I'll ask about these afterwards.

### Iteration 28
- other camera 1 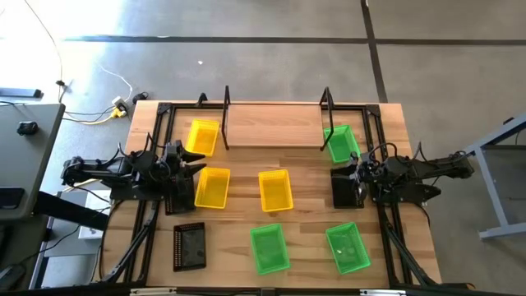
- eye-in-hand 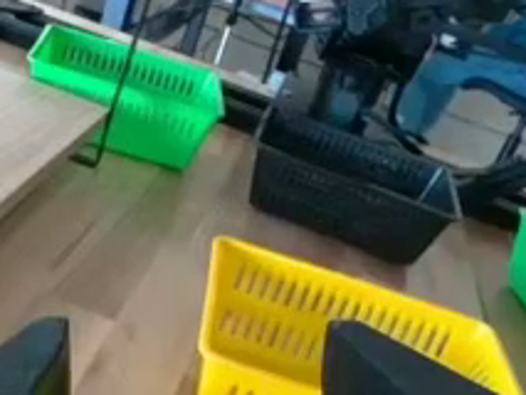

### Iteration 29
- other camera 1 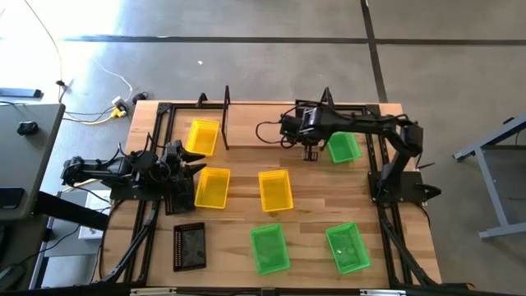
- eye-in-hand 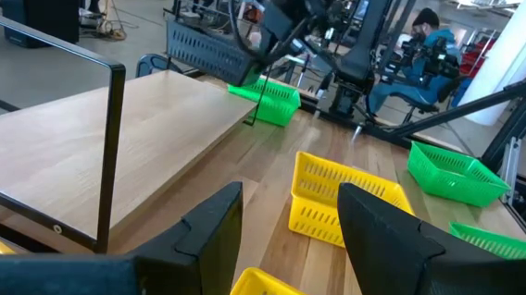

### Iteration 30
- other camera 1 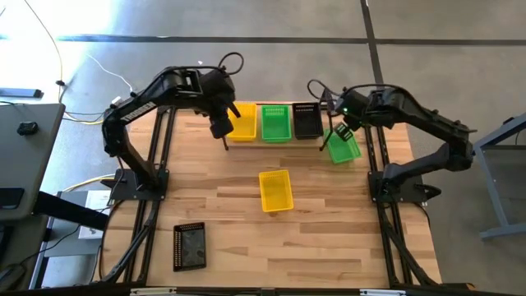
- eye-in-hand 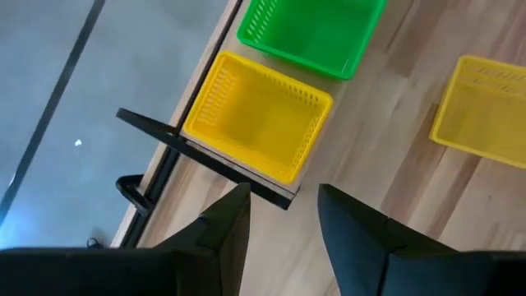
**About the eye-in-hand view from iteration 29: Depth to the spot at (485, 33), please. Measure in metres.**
2.950 meters.

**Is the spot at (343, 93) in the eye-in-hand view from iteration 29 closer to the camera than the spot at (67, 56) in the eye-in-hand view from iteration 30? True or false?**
True.

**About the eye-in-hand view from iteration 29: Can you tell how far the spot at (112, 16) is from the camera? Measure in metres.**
4.116 meters.

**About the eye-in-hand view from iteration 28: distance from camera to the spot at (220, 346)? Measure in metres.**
0.433 meters.

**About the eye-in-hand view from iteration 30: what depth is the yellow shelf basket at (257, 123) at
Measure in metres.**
0.406 meters.

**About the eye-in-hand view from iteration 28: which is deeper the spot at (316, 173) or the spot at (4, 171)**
The spot at (316, 173).

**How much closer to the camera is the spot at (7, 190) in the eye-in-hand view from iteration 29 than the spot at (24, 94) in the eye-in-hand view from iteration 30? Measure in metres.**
1.387 meters.

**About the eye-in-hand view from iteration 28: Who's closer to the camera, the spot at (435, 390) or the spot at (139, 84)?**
The spot at (435, 390).

